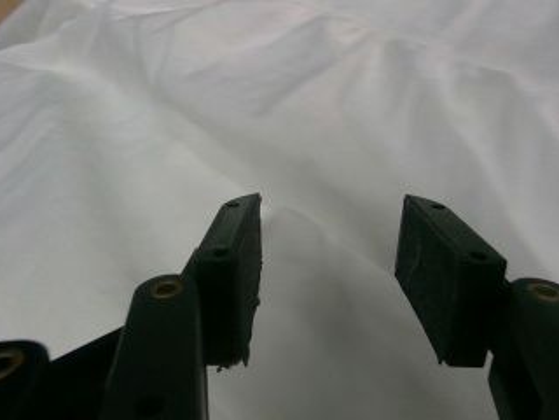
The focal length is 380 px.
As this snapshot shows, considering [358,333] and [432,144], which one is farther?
[432,144]

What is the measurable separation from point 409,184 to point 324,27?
5.49 inches

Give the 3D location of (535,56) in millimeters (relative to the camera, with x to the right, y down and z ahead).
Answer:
(151, -90, 217)

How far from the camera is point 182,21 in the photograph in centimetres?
28.1

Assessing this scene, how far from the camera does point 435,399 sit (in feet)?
0.428

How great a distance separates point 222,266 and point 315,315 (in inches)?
3.44

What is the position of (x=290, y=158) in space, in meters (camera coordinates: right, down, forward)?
(0.006, -0.027, 0.198)

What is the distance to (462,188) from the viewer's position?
17.6cm

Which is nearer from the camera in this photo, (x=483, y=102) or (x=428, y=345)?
(x=428, y=345)

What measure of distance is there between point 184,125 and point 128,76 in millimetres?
67

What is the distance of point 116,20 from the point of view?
0.294 m

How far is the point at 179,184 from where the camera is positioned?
0.198 metres

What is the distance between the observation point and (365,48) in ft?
0.786

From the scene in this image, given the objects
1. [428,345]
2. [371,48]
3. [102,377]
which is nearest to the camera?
[102,377]

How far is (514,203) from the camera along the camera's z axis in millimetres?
168

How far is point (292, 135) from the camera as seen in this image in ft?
0.677

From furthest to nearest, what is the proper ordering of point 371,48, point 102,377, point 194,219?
point 371,48, point 194,219, point 102,377

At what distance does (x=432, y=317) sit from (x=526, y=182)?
13.0cm

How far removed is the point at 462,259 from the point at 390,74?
0.595ft

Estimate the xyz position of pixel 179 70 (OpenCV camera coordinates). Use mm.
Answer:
(-66, -91, 251)

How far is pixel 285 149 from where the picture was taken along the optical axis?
201 mm

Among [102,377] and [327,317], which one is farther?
[327,317]

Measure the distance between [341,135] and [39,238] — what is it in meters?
0.161
